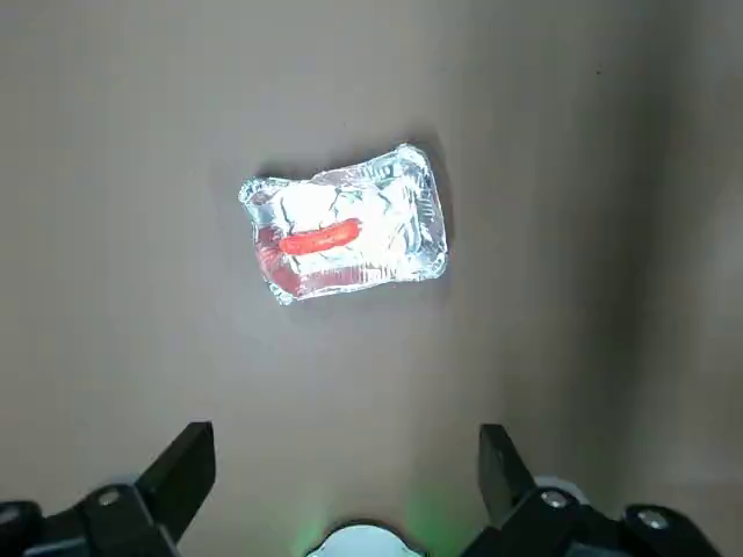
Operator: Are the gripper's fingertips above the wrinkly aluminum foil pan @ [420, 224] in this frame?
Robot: no
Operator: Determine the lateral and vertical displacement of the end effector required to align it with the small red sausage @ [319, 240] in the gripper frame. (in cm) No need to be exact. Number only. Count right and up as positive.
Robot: -7, +5
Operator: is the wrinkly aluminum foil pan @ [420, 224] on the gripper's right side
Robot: yes
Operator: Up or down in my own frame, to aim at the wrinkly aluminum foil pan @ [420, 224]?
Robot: up
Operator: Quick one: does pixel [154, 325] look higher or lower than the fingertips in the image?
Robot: higher
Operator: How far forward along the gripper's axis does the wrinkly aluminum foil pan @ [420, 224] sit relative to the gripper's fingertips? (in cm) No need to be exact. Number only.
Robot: 41
